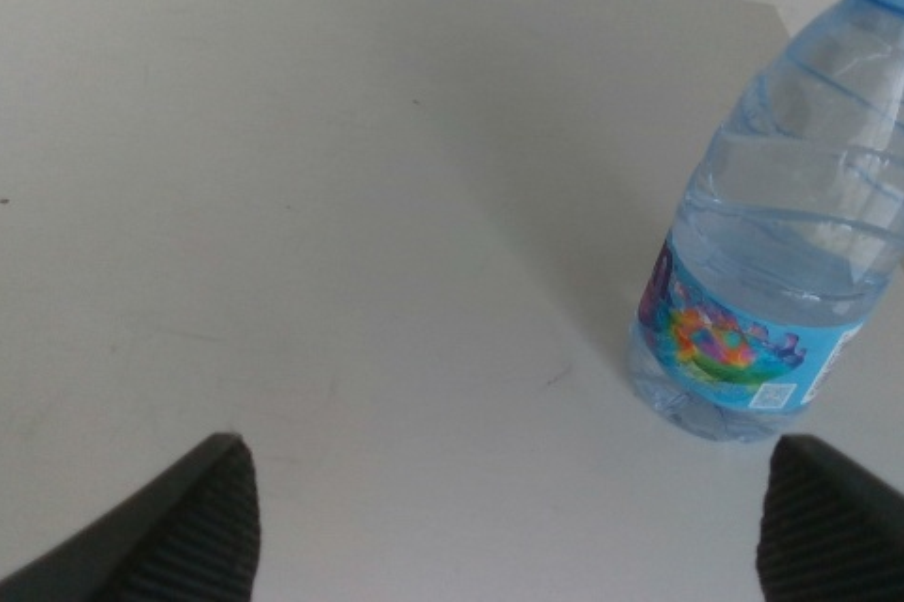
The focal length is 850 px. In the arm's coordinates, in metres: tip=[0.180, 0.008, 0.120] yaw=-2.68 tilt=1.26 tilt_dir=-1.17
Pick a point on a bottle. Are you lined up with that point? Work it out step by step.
Bottle: pixel (812, 181)
Going straight down, the gripper lands: below the image
Offset right in the image ≈ 0.087 m
Offset up in the image ≈ 0.120 m
Image right, in the arm's axes = (cos(yaw), sin(yaw)) = (cos(-2.68), sin(-2.68)) = (-0.895, -0.445)
Image up, in the arm's axes = (-sin(yaw), cos(yaw)) = (0.445, -0.895)
Move = offset right × image right + offset up × image up = 0.087 × (-0.895, -0.445) + 0.120 × (0.445, -0.895) = (-0.024, -0.146) m
Target = tip + move = (0.180, 0.008) + (-0.024, -0.146) = (0.156, -0.138) m
Length of the move = √((-0.024)² + (-0.146)²) = 0.148 m
Lined up (within 0.02 m)? 0.148 ≥ 0.02, so no
